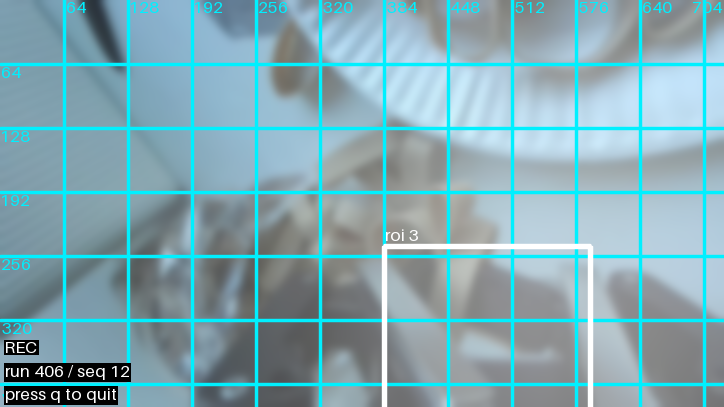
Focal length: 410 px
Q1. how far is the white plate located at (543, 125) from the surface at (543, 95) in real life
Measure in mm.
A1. 11

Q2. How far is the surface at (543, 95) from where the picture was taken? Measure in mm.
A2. 157

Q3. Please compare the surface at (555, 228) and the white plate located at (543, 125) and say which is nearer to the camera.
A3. white plate located at (543, 125)

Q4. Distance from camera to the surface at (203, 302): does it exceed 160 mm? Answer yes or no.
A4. Yes.

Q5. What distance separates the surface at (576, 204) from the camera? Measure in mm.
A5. 182

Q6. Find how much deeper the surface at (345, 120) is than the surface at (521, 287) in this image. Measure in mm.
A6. 97

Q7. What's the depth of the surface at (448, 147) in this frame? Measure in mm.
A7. 198

